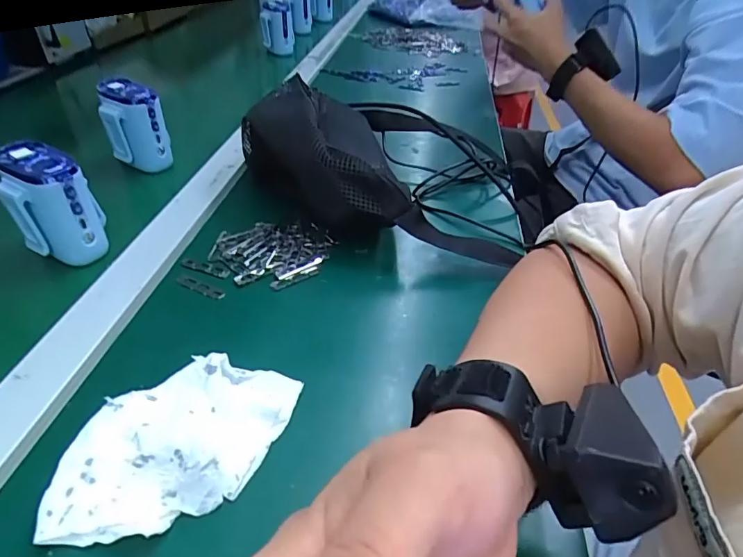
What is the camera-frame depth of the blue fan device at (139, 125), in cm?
50.0
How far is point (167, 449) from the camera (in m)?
0.242
